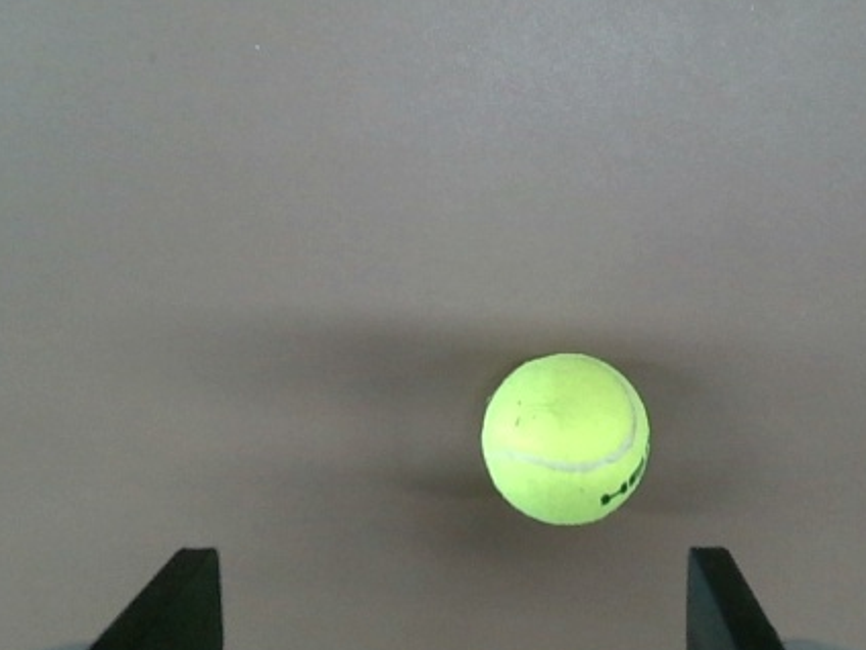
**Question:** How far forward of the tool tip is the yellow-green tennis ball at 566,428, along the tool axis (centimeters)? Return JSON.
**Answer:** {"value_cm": 12.3}

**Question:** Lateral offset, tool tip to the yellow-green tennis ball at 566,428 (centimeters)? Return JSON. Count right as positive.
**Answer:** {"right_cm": 3.2}

